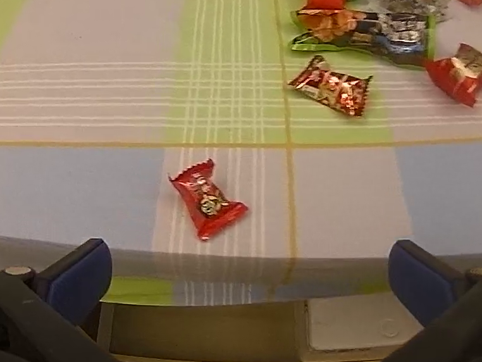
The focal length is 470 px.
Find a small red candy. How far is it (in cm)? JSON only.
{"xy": [207, 200], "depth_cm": 25.4}
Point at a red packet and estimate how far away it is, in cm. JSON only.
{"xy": [467, 73], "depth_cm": 31.8}
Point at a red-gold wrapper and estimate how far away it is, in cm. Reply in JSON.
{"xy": [331, 92], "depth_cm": 31.8}
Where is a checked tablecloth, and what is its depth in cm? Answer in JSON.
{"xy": [111, 34], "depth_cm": 36.0}
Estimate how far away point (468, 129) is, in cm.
32.0
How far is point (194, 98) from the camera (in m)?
0.322
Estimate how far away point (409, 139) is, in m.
0.310
